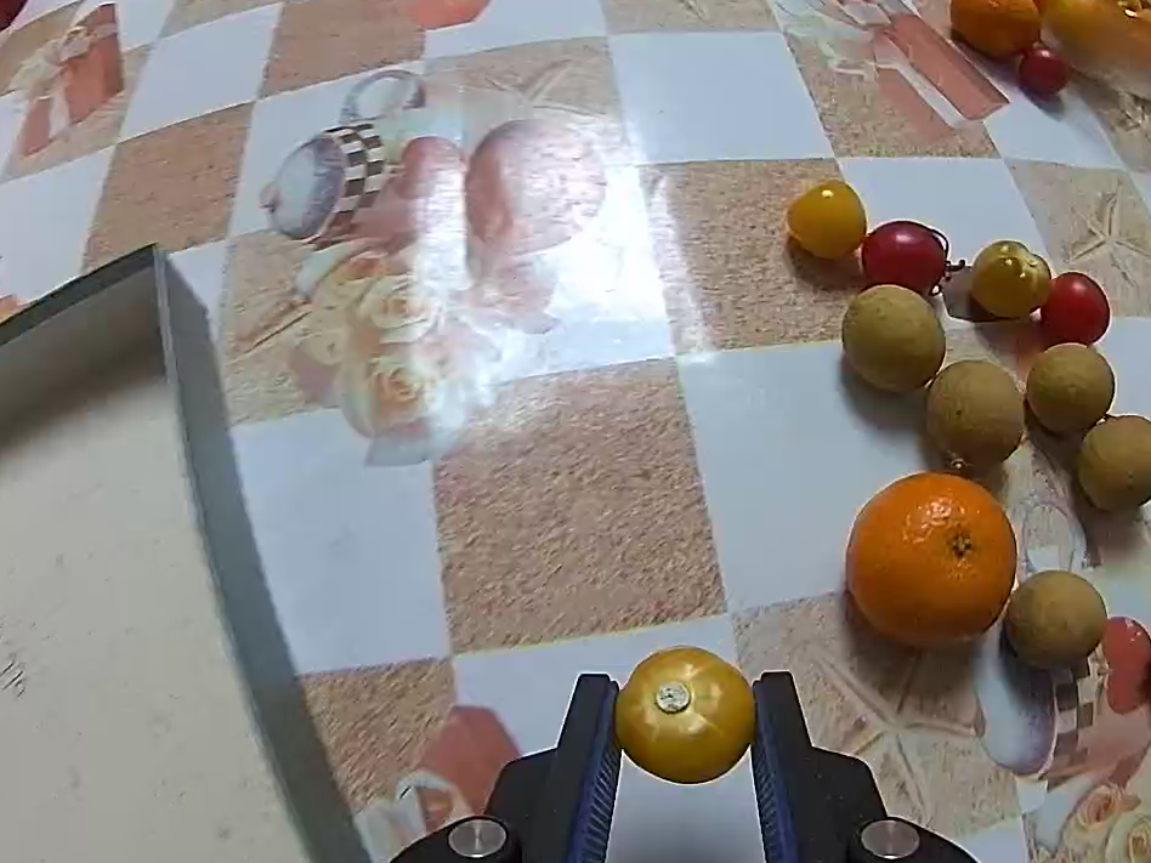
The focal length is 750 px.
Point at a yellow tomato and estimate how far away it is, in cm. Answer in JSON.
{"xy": [685, 715], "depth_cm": 10.9}
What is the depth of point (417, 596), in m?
0.166
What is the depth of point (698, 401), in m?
0.188
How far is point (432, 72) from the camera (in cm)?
21.5
